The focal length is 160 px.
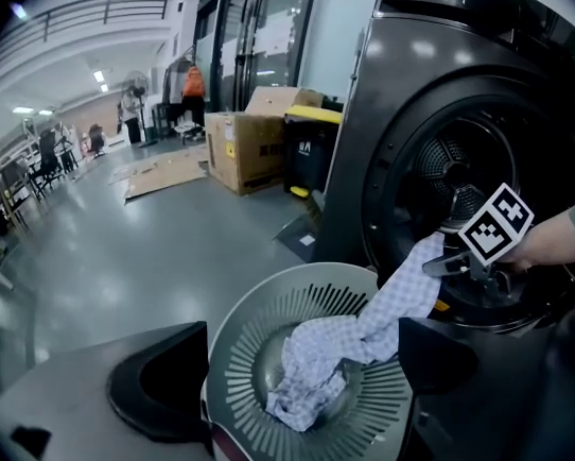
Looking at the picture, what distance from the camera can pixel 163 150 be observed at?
1946mm

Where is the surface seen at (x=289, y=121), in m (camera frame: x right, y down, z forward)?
(0.000, -0.596, 0.800)

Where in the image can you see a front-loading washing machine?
(437, 69)

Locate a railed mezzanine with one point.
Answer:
(86, 16)

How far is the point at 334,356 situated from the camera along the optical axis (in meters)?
0.314

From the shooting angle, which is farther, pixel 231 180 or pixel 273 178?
pixel 273 178

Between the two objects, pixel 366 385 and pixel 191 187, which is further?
pixel 191 187

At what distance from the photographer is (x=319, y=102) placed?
3.396ft

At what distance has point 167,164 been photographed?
146.3 cm

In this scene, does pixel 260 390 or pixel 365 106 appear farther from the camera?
pixel 260 390

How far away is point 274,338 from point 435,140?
0.876 m

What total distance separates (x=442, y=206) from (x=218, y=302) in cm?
93.0

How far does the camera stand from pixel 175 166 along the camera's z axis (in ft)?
4.618

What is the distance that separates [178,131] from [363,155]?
328.0 centimetres

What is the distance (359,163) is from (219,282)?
1.875 feet

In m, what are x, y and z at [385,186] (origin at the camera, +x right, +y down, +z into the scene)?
(0.165, -0.078, 0.243)

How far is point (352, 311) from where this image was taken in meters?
0.342

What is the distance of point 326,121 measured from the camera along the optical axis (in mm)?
677

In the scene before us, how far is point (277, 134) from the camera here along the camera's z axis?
962 millimetres
